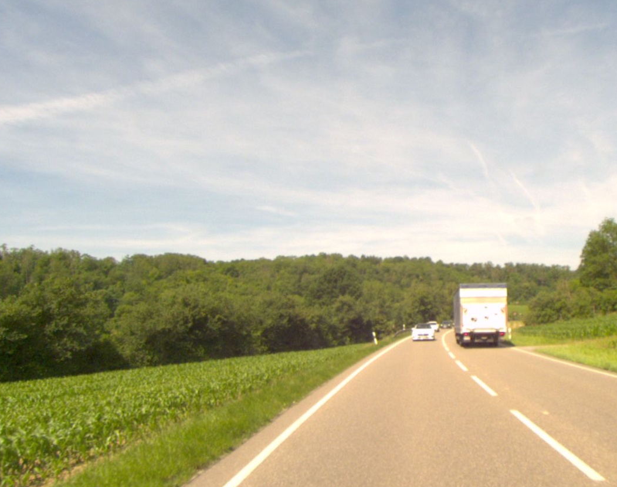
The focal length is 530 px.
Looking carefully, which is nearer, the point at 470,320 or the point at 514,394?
the point at 514,394

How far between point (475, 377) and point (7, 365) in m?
49.3

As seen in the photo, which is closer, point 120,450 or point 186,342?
point 120,450

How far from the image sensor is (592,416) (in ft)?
26.2

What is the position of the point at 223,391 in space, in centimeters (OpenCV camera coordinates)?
(-257, 471, 1717)

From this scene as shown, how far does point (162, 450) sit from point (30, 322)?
167 feet

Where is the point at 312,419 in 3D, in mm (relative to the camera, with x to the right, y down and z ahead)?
(127, 3102, 9248)

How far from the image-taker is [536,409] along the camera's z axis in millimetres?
8923

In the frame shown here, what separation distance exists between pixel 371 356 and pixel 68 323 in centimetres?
3885

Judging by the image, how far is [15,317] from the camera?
5165 cm

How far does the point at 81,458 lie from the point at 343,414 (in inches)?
170

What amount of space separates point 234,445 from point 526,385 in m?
8.15

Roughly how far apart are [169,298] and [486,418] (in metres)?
64.8

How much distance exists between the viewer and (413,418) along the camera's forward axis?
28.7 feet

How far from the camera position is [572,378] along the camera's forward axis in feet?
43.4

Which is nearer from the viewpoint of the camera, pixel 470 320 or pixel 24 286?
pixel 470 320

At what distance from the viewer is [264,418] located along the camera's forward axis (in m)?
8.87

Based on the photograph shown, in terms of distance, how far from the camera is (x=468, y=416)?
867 centimetres

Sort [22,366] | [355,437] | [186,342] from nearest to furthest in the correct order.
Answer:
[355,437] → [22,366] → [186,342]

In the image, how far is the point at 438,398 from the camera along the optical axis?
10823 millimetres

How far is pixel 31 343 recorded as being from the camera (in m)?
54.4

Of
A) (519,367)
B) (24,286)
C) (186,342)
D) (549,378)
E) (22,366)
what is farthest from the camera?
(186,342)

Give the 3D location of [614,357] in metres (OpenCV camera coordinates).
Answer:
(11.85, 4.22, 18.51)
